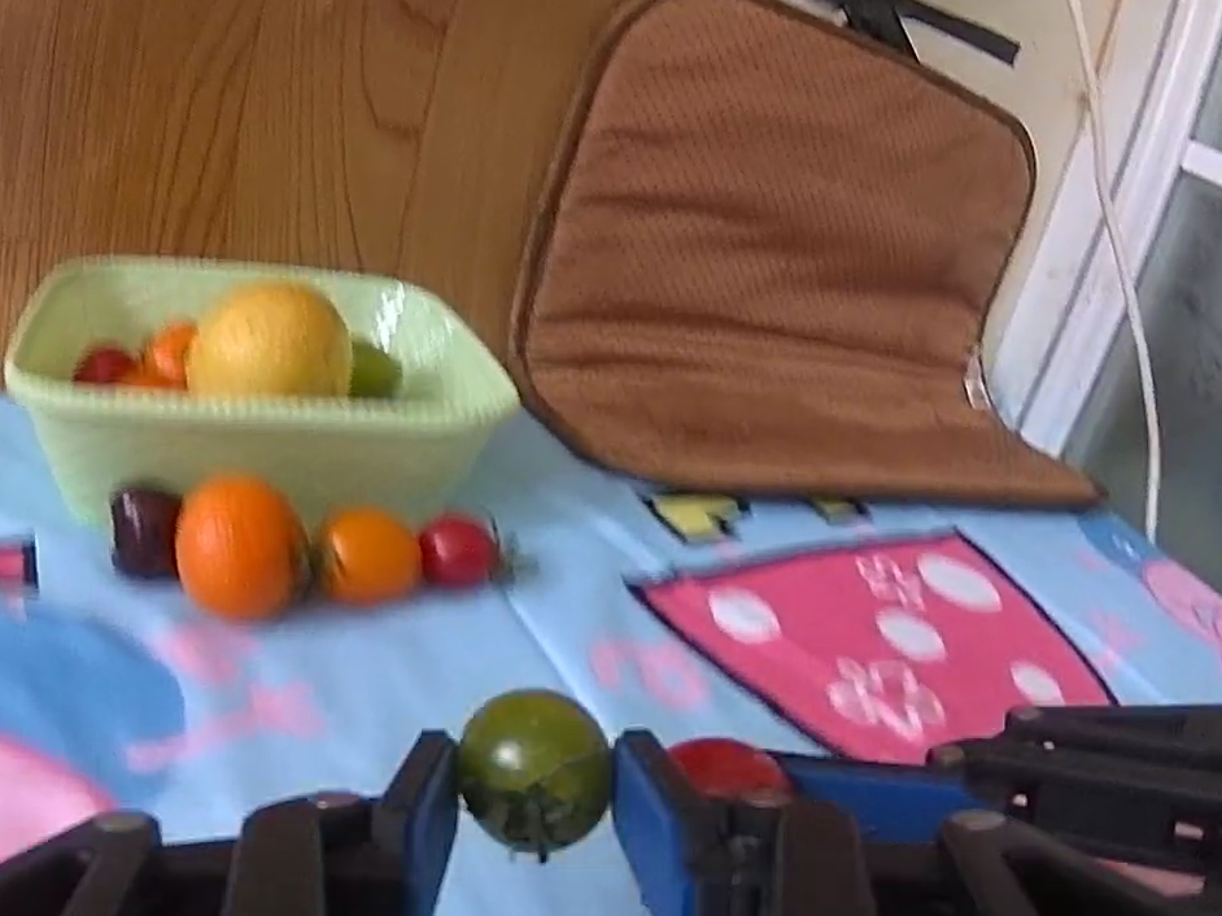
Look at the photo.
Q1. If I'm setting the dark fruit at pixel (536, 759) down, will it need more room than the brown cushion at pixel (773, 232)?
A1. no

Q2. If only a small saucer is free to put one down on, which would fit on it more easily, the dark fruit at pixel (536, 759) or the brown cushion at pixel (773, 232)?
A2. the dark fruit

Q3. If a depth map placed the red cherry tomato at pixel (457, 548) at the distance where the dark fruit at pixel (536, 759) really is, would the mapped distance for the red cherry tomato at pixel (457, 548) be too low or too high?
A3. too low

